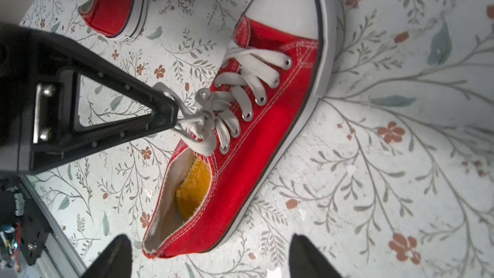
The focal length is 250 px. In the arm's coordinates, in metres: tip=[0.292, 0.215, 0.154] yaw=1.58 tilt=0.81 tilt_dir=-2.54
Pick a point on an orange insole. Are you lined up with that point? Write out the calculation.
Orange insole: at (193, 186)
Going straight down, the gripper lands at: (299, 197)
Error right in the image: about -0.081 m
Error up in the image: about 0.008 m
Image right, in the arm's axes = (cos(yaw), sin(yaw)) = (cos(1.58), sin(1.58)) = (-0.009, 1.000)
Image up, in the arm's axes = (-sin(yaw), cos(yaw)) = (-1.000, -0.009)
Move = error right * image right + error up * image up = -0.081 * (-0.009, 1.000) + 0.008 * (-1.000, -0.009) = (-0.007, -0.081) m
Goal = tip + move = (0.292, 0.215) + (-0.007, -0.081) = (0.285, 0.134) m
Distance to move = sqrt((-0.007)^2 + (-0.081)^2) = 0.081 m
Lined up (within 0.02 m)? 0.081 >= 0.02, so no
